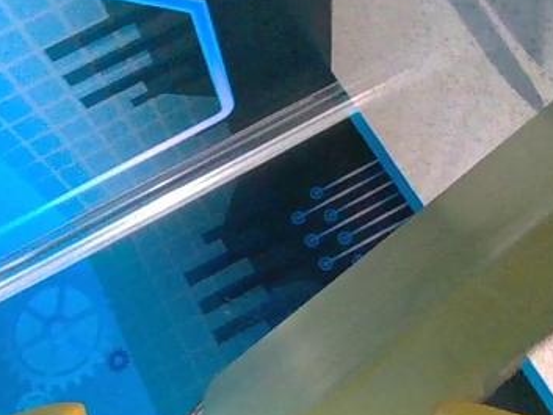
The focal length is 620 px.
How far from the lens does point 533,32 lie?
15.24 inches

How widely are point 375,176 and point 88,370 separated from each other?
458mm

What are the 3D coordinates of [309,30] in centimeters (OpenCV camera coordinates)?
(3.8, -20.6, 71.4)

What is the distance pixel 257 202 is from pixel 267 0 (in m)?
0.295

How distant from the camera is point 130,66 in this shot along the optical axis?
620 mm

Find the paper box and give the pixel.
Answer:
(483,279)

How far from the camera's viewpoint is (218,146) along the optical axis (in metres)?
0.835

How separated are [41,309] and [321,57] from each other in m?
0.498

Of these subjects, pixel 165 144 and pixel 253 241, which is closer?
pixel 165 144

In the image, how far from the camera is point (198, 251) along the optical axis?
82.5cm

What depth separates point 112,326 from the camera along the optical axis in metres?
0.798

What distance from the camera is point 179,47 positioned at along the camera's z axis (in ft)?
2.076

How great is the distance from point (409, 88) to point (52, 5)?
33.8cm

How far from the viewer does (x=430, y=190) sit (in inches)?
27.47

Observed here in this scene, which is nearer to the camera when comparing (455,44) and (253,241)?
(455,44)

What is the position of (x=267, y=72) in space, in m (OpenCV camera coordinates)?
(-0.012, -0.165, 0.750)

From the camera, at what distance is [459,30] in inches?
18.34

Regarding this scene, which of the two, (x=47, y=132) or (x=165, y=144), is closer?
(x=47, y=132)
